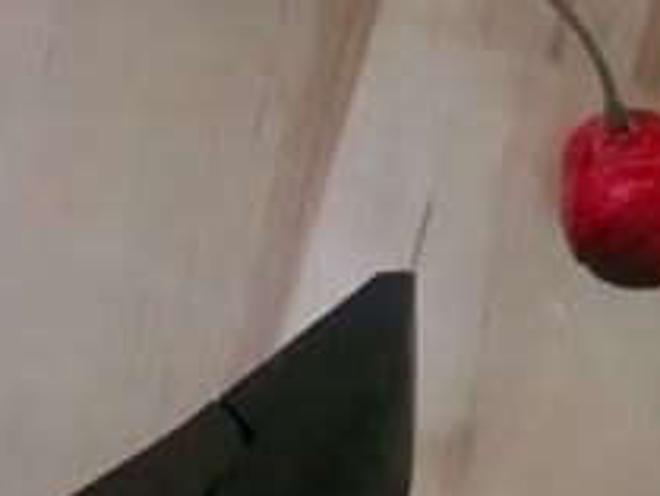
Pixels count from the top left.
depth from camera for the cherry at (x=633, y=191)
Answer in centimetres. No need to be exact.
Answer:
Around 13 cm.
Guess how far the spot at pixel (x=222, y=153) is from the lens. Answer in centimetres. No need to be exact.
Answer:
About 14 cm from the camera.
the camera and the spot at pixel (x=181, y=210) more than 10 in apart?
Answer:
No.
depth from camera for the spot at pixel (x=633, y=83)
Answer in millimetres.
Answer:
Roughly 139 mm.
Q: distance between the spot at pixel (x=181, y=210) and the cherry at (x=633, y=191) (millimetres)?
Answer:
Looks like 63 mm.
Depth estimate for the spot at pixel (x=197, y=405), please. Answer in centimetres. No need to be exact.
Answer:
Roughly 16 cm from the viewpoint.
